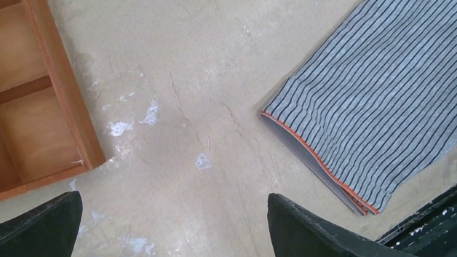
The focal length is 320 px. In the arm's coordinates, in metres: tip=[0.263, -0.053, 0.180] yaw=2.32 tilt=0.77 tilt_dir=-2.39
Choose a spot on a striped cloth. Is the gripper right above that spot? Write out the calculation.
Striped cloth: at (387, 95)
Where the gripper would land: (181, 160)
Offset right in the image ≈ 0.208 m
Offset up in the image ≈ 0.067 m
Image right, in the arm's axes = (cos(yaw), sin(yaw)) = (cos(2.32), sin(2.32)) = (-0.681, 0.732)
Image up, in the arm's axes = (-sin(yaw), cos(yaw)) = (-0.732, -0.681)
Move = offset right × image right + offset up × image up = 0.208 × (-0.681, 0.732) + 0.067 × (-0.732, -0.681) = (-0.191, 0.107) m
New position = tip + move = (0.263, -0.053) + (-0.191, 0.107) = (0.072, 0.054) m
Distance to move = √((-0.191)² + 0.107²) = 0.219 m
Lined up (within 0.02 m)? 0.219 ≥ 0.02, so no
